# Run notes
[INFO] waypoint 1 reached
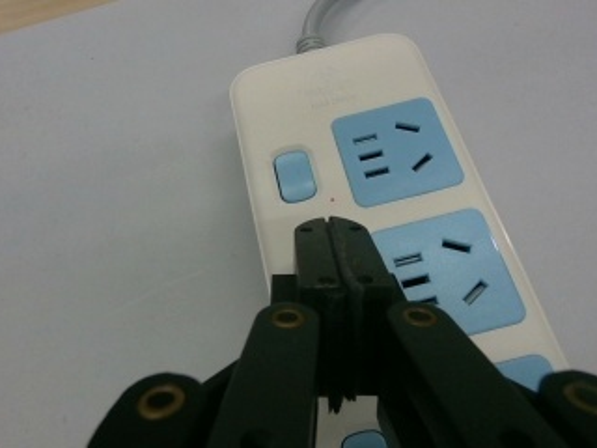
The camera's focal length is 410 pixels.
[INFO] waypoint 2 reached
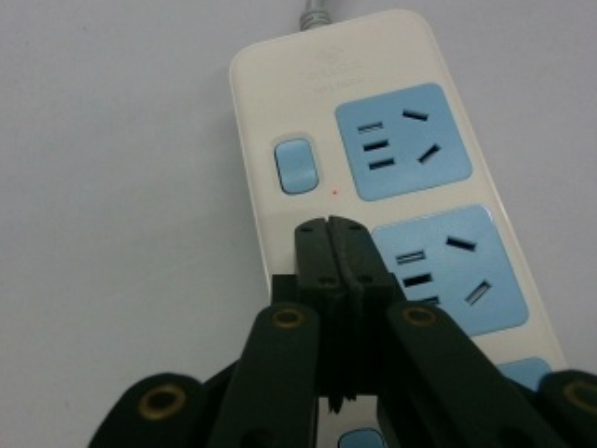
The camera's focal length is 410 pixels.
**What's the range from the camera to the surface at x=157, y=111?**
6.7 inches.

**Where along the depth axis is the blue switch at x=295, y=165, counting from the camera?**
4.9 inches.

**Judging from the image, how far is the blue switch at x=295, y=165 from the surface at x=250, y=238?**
1.5 inches.

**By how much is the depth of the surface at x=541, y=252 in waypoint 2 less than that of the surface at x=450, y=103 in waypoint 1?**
1.2 inches.

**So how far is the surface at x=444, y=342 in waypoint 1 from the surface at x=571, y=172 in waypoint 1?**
4.9 inches.

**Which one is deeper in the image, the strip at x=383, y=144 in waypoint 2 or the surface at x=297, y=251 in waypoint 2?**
The strip at x=383, y=144 in waypoint 2.

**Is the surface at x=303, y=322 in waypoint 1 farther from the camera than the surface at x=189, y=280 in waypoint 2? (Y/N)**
N.

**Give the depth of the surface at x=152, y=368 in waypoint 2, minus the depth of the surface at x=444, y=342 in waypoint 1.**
2.9 inches.

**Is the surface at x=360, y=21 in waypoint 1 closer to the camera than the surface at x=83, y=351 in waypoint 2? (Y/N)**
N.

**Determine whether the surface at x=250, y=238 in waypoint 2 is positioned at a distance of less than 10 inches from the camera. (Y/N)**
Y.

